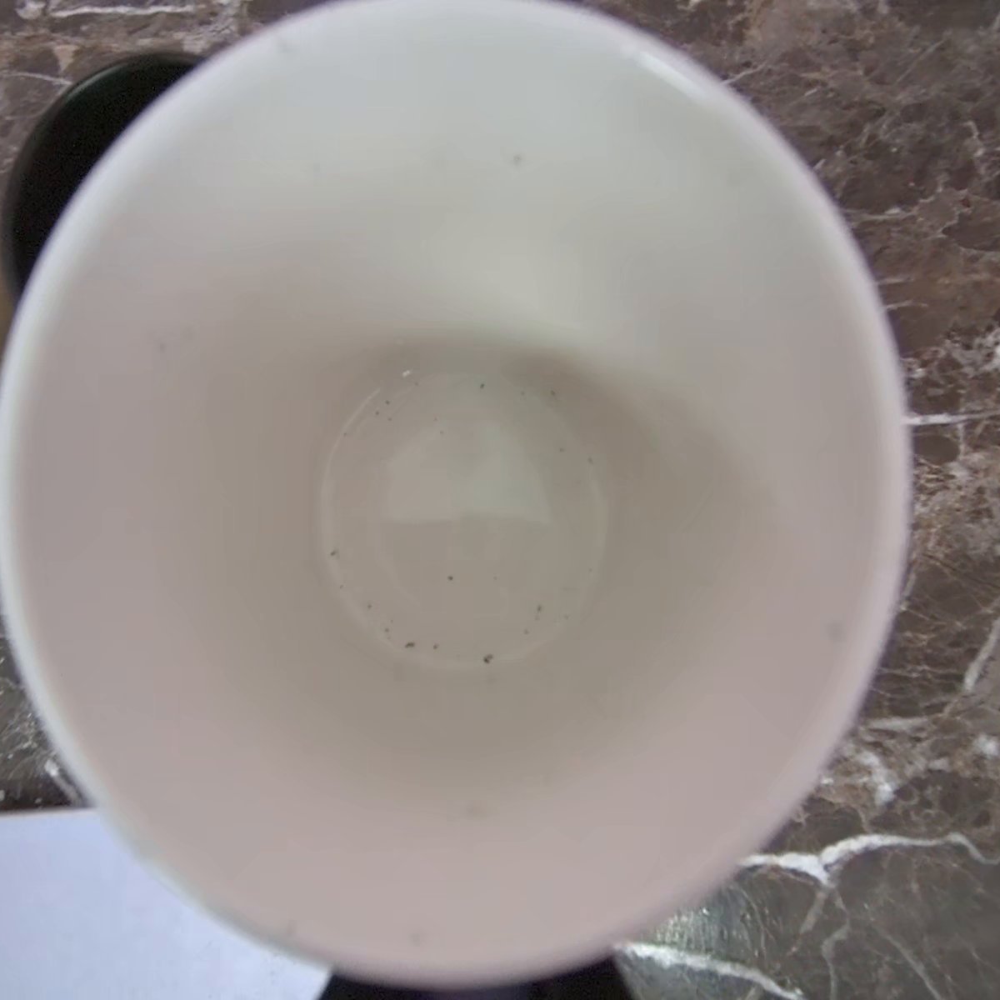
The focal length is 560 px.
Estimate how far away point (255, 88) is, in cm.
5.6
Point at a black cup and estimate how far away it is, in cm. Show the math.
Position in the image: (103, 102)
Edges: (2, 241), (148, 53)
Span in the image = √((148 − 2)² + (241 − 53)²) = 238 px
Actual span ≈ 6.6 cm
Depth = focal length × actual span / span in the image = 560 × 6.6 / 238 = 15.5 cm
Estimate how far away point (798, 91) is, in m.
0.253
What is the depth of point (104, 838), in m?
0.246
